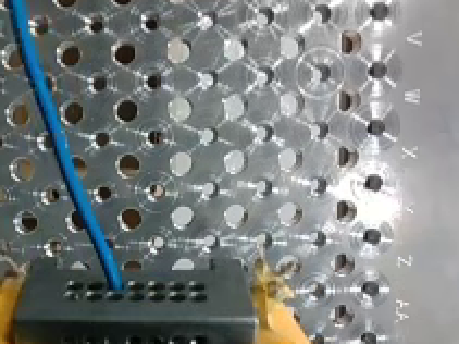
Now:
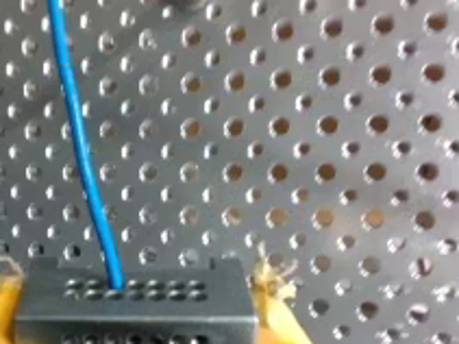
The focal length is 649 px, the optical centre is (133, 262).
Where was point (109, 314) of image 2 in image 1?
moved
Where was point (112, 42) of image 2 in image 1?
out of view
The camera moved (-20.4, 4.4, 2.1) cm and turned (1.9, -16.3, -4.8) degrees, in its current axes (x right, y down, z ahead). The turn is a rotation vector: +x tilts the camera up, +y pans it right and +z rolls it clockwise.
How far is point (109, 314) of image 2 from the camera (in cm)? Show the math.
In image 1: it moved, so can't triangulate
Depth ≈ 11.3 cm
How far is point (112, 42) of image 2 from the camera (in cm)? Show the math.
In image 1: out of view, so can't triangulate
Depth ≈ 30.7 cm
